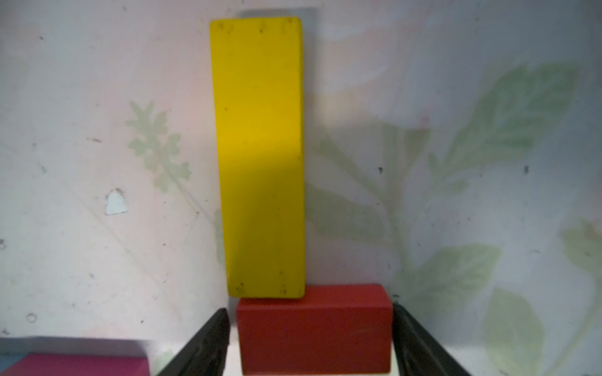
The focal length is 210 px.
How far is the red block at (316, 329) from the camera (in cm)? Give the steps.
Real size: about 5.8 cm
Opposite edges: (238, 331), (392, 328)
Size in the image = sqrt((392 - 238)^2 + (331 - 328)^2) = 154 px
Distance from the camera = focal length * real size / size in the image = 210 * 5.8 / 154 = 7.9 cm
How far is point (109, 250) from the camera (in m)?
0.096
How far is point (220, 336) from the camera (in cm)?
8.6
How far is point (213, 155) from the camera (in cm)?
8.8
